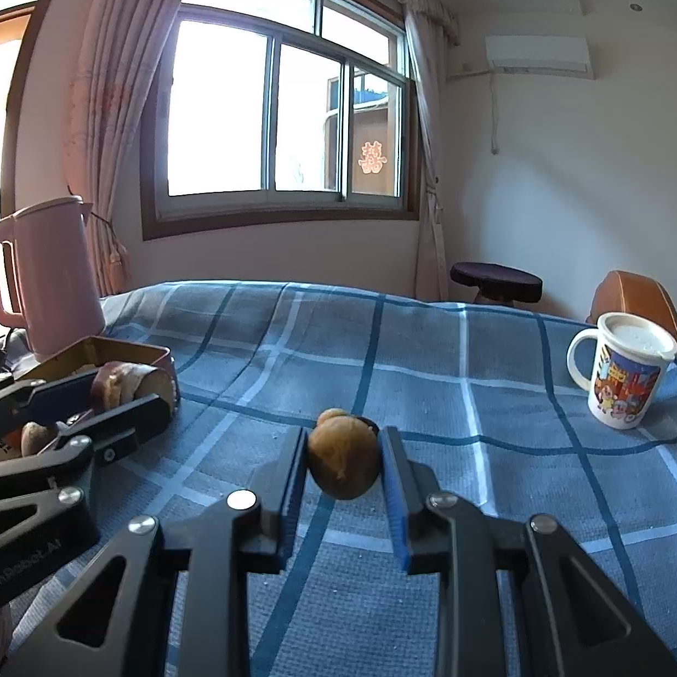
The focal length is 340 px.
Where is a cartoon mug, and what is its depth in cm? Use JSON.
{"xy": [613, 393], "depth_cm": 24.9}
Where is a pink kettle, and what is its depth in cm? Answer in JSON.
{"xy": [62, 311], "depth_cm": 35.4}
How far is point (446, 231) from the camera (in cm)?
247.8
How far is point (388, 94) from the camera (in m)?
1.834
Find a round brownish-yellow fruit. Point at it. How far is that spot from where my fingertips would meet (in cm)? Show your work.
Where the fingertips would meet: at (342, 444), depth ≈ 12.9 cm
Round brownish-yellow fruit: at (342, 445), depth ≈ 10.6 cm
Forward = object depth - fingertip depth = 10.6 - 12.9 = -2.3 cm
Right of the fingertips ≈ 0.0 cm
Down from the fingertips ≈ -0.6 cm
Distance = √(forward² + right² + down²) = √((-2.3)² + 0.0² + (-0.6)²) = 2.4 cm
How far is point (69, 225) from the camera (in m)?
0.332
